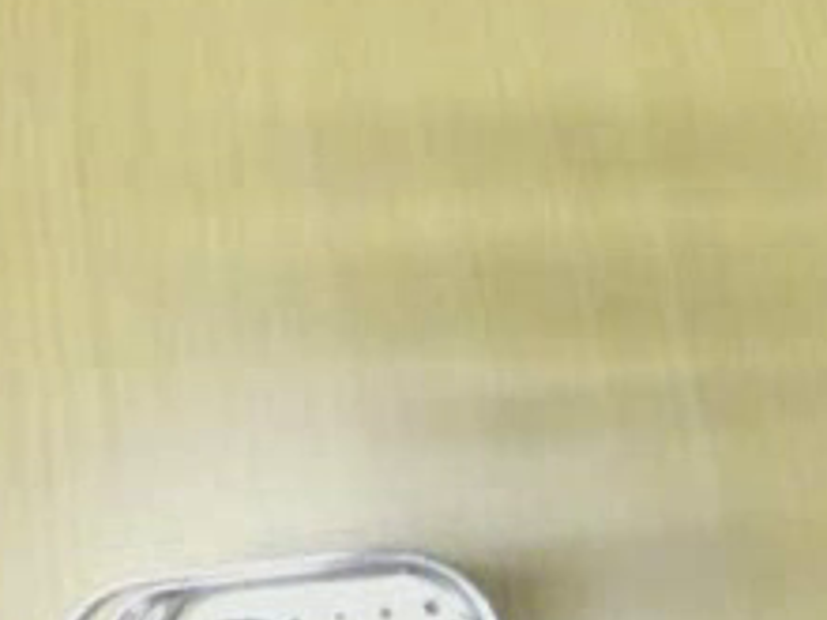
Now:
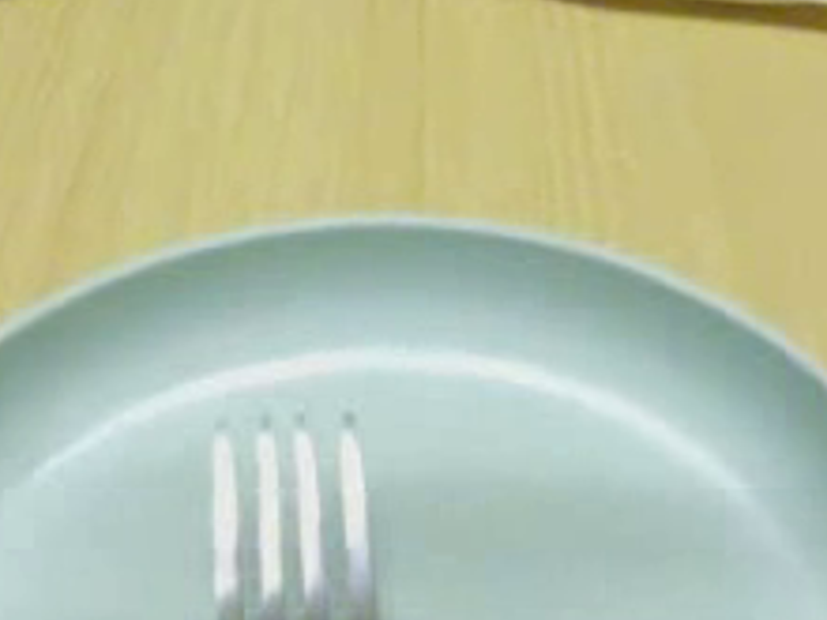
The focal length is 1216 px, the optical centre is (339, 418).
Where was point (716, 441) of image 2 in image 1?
out of view
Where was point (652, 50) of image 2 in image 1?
out of view
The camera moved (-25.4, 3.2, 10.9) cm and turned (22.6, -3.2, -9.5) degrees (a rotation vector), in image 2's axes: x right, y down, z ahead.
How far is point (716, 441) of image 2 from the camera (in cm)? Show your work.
In image 1: out of view, so can't triangulate
Depth by eye ≈ 21.5 cm
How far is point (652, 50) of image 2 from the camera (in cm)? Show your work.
In image 1: out of view, so can't triangulate
Depth by eye ≈ 30.4 cm
